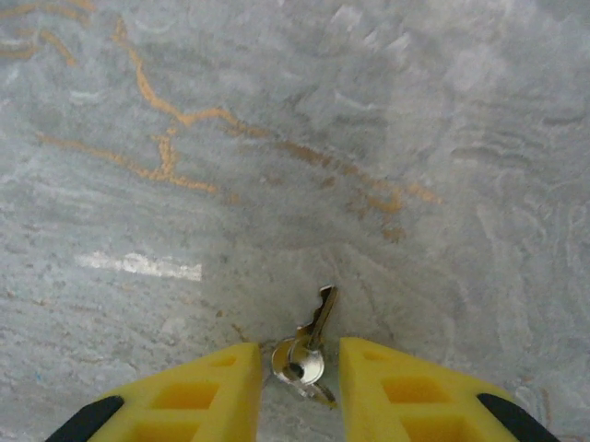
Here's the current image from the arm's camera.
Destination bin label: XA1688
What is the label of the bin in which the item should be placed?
The destination bin is labelled XA1688.
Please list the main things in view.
Gripper fingers, metal keys, marked grey surface
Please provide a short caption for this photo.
Gripper poised over metal keys
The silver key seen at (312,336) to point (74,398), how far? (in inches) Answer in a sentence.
Measured in 3D, the distance from the silver key seen at (312,336) to point (74,398) is 2.9 in.
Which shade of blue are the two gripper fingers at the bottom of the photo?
They are yellow, not blue.
